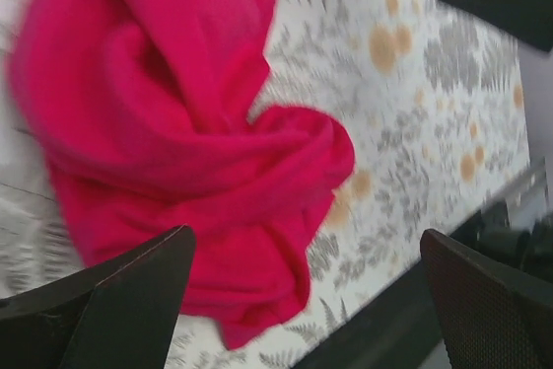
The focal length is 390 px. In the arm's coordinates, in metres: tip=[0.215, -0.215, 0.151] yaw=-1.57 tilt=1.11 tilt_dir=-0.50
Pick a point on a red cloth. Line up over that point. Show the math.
Red cloth: pixel (139, 67)
Where the gripper would land: (195, 224)
Gap right in the picture: about -0.032 m
Gap up in the picture: about 0.080 m
Picture right, in the arm's axes = (cos(yaw), sin(yaw)) = (cos(-1.57), sin(-1.57)) = (0.001, -1.000)
Picture up, in the arm's axes = (-sin(yaw), cos(yaw)) = (1.000, 0.001)
Move = gap right * picture right + gap up * picture up = -0.032 * (0.001, -1.000) + 0.080 * (1.000, 0.001) = (0.080, 0.032) m
Target = tip + move = (0.215, -0.215) + (0.080, 0.032) = (0.295, -0.183) m
Length of the move = sqrt(0.080^2 + 0.032^2) = 0.086 m
Lined up to begin with (within 0.02 m)? 0.086 >= 0.02, so no
